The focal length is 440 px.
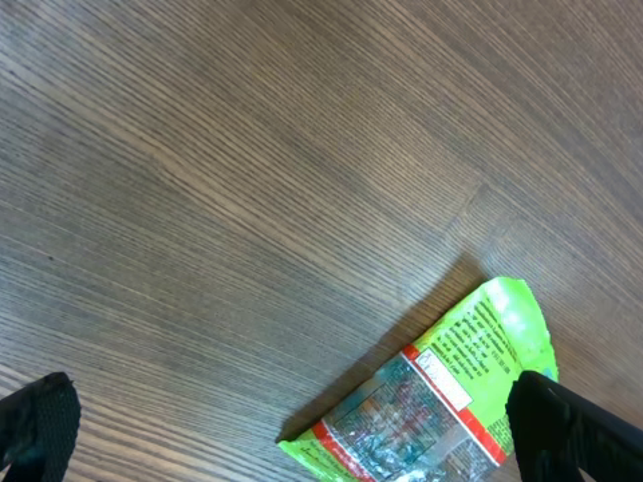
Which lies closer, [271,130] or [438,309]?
[271,130]

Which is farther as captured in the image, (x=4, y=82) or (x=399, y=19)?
(x=399, y=19)

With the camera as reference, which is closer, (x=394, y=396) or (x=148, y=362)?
(x=148, y=362)

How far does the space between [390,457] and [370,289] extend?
0.109 meters

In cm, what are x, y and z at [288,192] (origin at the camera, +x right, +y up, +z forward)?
(-1.8, 2.6, 22.9)

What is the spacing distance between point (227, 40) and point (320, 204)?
0.093 m

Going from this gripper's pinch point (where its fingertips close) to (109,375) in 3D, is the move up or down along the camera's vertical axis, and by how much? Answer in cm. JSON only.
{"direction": "down", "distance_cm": 3.8}

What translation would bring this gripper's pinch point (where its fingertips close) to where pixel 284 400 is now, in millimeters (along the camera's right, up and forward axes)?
(-16, -64, 170)

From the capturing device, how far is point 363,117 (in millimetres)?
232

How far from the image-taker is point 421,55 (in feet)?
0.765

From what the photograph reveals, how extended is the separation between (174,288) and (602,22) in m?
0.290

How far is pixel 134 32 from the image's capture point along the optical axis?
186mm

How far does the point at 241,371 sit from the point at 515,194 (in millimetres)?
199

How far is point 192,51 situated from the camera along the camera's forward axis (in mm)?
196

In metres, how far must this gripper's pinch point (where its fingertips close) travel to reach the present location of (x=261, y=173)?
0.146

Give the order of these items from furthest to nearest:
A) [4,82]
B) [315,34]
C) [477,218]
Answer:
1. [477,218]
2. [315,34]
3. [4,82]

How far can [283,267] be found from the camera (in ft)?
0.787

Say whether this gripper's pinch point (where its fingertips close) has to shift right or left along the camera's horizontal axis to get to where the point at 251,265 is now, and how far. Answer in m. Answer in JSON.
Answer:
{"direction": "left", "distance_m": 0.032}

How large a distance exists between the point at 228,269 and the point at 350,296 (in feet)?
0.245

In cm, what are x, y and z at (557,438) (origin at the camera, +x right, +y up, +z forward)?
(4.3, -3.6, 8.1)

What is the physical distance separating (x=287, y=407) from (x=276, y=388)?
16 mm

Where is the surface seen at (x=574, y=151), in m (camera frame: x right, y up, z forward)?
(0.160, 0.057, 0.284)

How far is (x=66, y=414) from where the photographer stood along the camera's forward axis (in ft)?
0.288

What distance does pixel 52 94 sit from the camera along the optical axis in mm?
182

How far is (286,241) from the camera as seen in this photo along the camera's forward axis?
236 mm

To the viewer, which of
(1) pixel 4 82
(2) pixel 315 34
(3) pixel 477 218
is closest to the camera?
(1) pixel 4 82

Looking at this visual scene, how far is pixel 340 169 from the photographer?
236 mm
